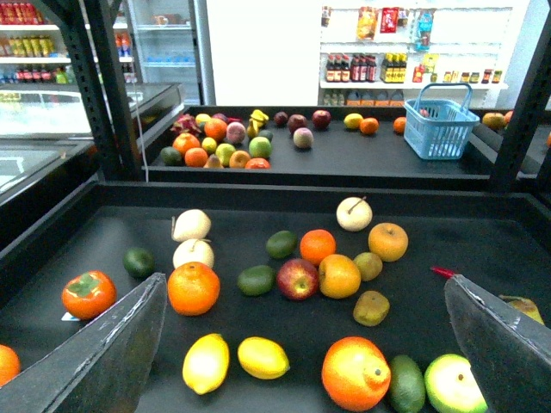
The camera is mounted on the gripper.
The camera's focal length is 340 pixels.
How broad is the lemon near 263,358? 7.8cm
What's the actual width across the red apple near 299,280? 7.8cm
Nearer to camera: the persimmon near 88,293, or the large orange near 356,372? the large orange
